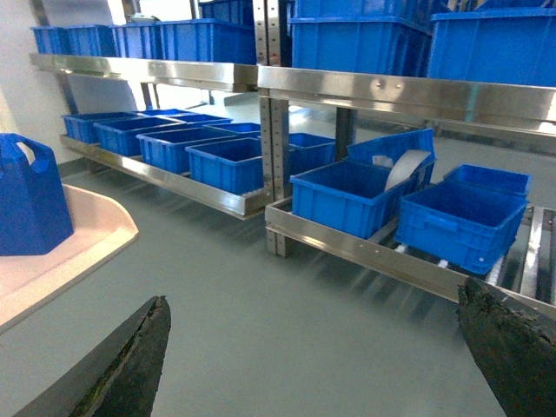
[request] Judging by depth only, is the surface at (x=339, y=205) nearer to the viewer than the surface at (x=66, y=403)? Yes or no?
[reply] no
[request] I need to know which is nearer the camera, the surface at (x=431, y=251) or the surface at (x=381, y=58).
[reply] In the comparison between the surface at (x=431, y=251) and the surface at (x=381, y=58), the closer to the camera is the surface at (x=381, y=58).
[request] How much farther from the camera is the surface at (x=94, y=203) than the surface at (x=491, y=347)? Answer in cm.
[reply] The depth of the surface at (x=94, y=203) minus the depth of the surface at (x=491, y=347) comes out to 23.3cm.
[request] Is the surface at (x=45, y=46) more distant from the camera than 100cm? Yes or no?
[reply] yes
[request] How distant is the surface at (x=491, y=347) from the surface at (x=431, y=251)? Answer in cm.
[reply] From the surface at (x=431, y=251) to the surface at (x=491, y=347) it is 116.9cm.
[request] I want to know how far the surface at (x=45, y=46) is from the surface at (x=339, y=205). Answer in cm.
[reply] A string stretched from the surface at (x=45, y=46) to the surface at (x=339, y=205) would measure 236.3cm.
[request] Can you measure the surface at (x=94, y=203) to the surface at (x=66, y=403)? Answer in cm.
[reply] Between the surface at (x=94, y=203) and the surface at (x=66, y=403), the distance is 29.5cm.
